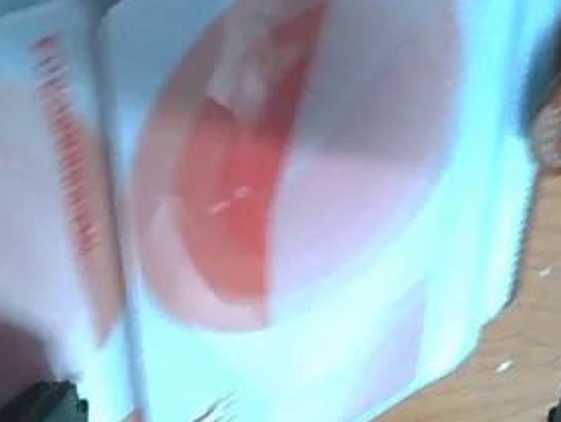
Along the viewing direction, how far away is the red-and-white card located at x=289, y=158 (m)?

0.102 m

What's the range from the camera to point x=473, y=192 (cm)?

13.1 cm

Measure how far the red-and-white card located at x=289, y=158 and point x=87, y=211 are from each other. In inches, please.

1.0 in

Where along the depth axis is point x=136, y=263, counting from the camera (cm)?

9.6 cm

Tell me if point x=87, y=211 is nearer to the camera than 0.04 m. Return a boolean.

false

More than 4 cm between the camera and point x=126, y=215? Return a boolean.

true

